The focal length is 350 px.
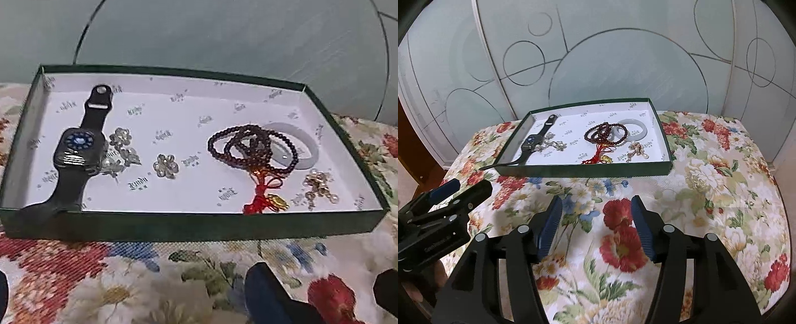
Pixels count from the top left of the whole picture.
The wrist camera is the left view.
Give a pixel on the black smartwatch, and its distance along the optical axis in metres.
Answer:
[75,152], 0.274 metres

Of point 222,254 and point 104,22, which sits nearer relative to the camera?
point 222,254

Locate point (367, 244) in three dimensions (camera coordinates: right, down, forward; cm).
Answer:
(16.6, 7.5, 29.8)

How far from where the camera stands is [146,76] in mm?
382

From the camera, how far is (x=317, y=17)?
1.386 ft

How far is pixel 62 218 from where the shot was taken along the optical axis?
21.0 centimetres

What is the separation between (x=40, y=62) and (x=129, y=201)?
0.26m

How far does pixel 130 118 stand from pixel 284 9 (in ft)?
0.81

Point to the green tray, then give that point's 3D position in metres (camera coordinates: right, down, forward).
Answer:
[179,225], at (-0.013, 0.043, 0.236)

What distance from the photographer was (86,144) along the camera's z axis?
28.1 centimetres

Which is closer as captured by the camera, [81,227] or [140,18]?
[81,227]

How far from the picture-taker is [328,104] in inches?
20.59

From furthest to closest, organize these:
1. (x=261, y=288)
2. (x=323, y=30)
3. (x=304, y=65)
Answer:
(x=304, y=65), (x=323, y=30), (x=261, y=288)

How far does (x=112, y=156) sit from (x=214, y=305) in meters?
0.16

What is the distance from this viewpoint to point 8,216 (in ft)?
0.66

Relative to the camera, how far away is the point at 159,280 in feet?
0.74

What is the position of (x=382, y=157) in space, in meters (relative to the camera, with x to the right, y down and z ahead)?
(0.254, -0.010, 0.427)

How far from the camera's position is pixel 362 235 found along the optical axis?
30.5 cm

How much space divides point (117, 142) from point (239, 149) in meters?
0.12
